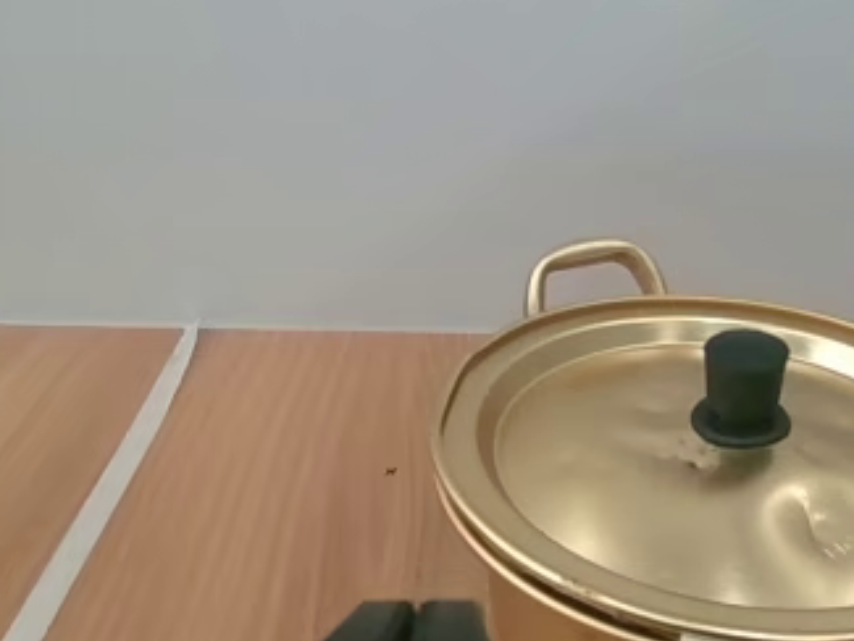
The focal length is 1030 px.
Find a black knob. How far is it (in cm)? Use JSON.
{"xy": [737, 390], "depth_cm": 27.1}
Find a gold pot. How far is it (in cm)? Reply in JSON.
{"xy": [731, 581], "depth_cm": 23.9}
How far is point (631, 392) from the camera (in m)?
0.309
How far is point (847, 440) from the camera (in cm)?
28.7
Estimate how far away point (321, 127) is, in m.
0.444
